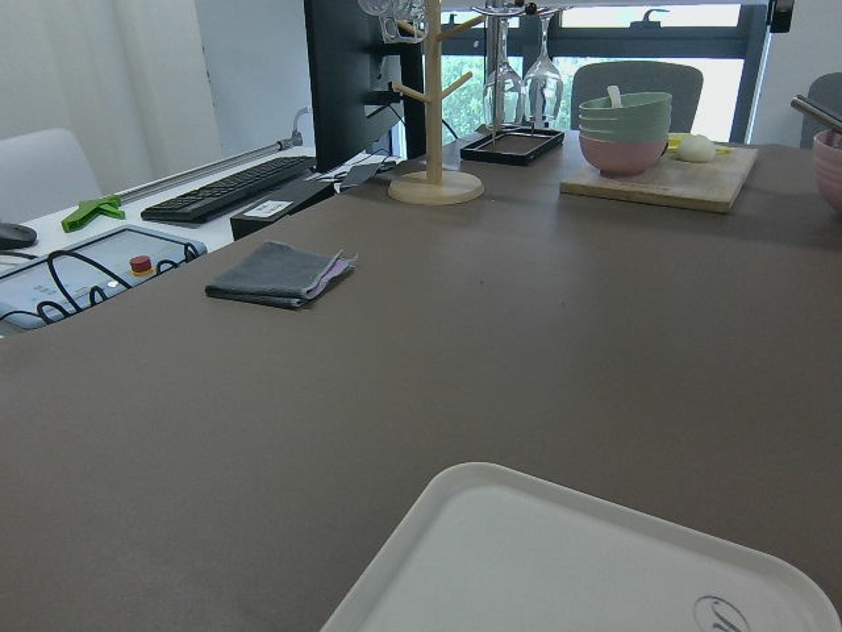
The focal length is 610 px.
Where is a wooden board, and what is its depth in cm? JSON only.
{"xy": [674, 183], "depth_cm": 90.0}
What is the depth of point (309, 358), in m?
0.539
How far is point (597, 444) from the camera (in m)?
0.424
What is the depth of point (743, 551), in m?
0.327
